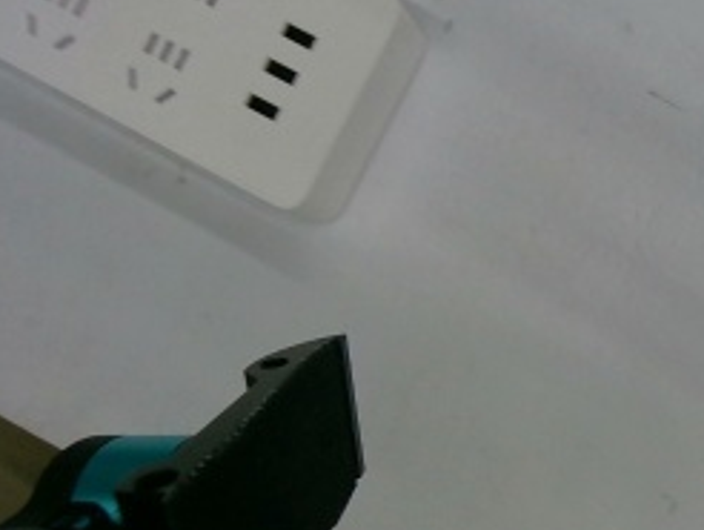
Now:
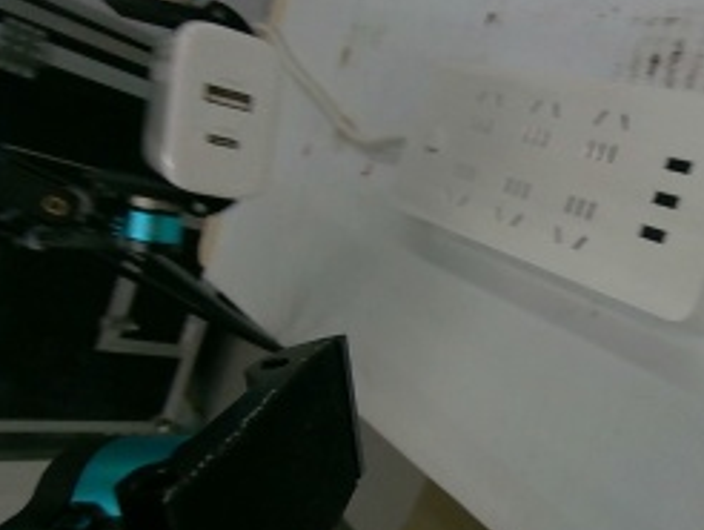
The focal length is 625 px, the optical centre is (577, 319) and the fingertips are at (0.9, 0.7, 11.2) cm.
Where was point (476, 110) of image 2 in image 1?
out of view
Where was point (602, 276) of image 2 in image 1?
[193, 141]
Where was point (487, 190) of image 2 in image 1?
out of view
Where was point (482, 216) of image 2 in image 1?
[5, 22]
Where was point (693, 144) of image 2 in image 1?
[318, 15]
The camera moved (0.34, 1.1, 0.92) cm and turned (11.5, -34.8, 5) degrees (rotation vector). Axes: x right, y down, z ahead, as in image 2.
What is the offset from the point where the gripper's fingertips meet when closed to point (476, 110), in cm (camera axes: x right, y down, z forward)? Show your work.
In image 1: out of view, so can't triangulate
Depth by eye ≈ 32.2 cm
Right of the camera = (x − centre x) × depth ÷ focal length = (476 − 577) × 32.2 ÷ 625 = -5.2 cm
Down from the camera = (y − centre y) × depth ÷ focal length = (110 − 319) × 32.2 ÷ 625 = -10.8 cm
From the fingertips = (right, down, depth) − fingertips = (-5.2, -10.8, 32.2) − (0.9, 0.7, 11.2) = (-6.1, -11.5, 21.0) cm
Between the fingers? no
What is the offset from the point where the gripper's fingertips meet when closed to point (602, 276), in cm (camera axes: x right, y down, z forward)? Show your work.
In image 1: (193, 141)
Lens distortion: small
Corrected for the turn = (193, 141) rotated by (-11.5, 34.8, -5) degrees = (611, 303)
Shift in y = 303 − 276 = 27 px
Pixels from centre = 303 − 319 = -16 px
Depth = (focal length × move down − pixels from centre × move ahead) ÷ shift = (625 × 1.1 − (-16) × 0.92) ÷ 27 = (687.5 − (-14.72)) ÷ 27 = 702.22 ÷ 27 = 26.0 cm
Right of the camera = (x − centre x) × depth ÷ focal length = (602 − 577) × 26.0 ÷ 625 = 1.0 cm
Down from the camera = (y − centre y) × depth ÷ focal length = (276 − 319) × 26.0 ÷ 625 = -1.8 cm
From the fingertips = (right, down, depth) − fingertips = (1.0, -1.8, 26.0) − (0.9, 0.7, 11.2) = (0.1, -2.5, 14.8) cm
Between the fingers? no
